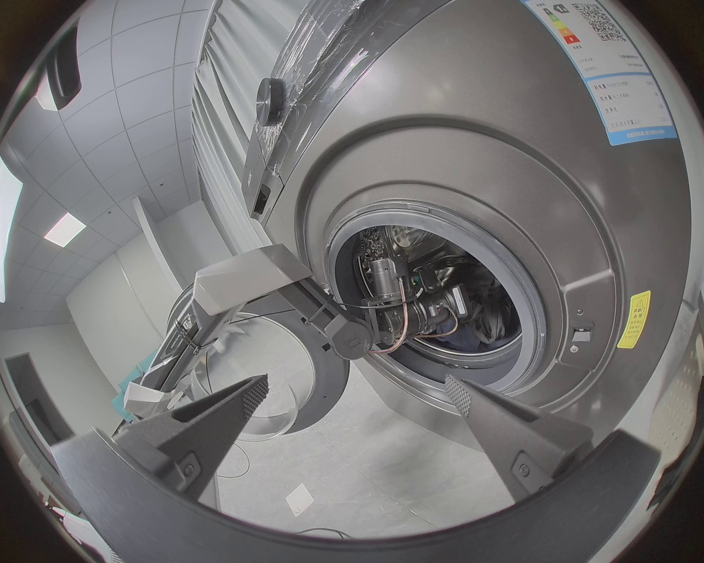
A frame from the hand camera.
(1) the spot at (x=220, y=303) vs the spot at (x=216, y=141), which is further away
A) the spot at (x=220, y=303) B) the spot at (x=216, y=141)
Solution: B
(2) Which one is more distant from the lens: the spot at (x=369, y=453) or the spot at (x=338, y=150)?
A) the spot at (x=369, y=453) B) the spot at (x=338, y=150)
Solution: A
(3) The spot at (x=288, y=226) or the spot at (x=413, y=317): which one is farther away from the camera?
A) the spot at (x=413, y=317) B) the spot at (x=288, y=226)
Solution: B
(4) Has the spot at (x=330, y=450) got more than 0.4 m of space between it and the camera?
A) Yes B) No
Solution: A
(5) Calculate the distance from the spot at (x=288, y=226) to the spot at (x=338, y=150).
A) 0.191 m B) 0.388 m
Solution: A
(6) Quick check: how far is the spot at (x=369, y=453) from the spot at (x=413, y=317)?
A) 0.561 m B) 0.295 m
Solution: A
